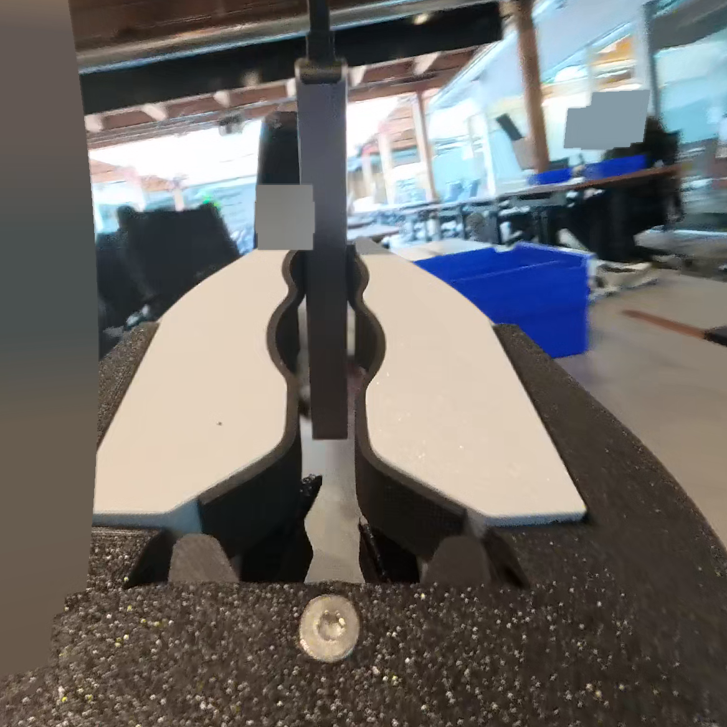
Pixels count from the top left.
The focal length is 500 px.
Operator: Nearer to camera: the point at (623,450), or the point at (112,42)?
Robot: the point at (623,450)
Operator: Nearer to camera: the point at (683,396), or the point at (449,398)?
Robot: the point at (449,398)
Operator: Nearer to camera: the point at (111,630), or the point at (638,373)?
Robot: the point at (111,630)
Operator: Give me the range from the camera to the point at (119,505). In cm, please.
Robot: 6 centimeters
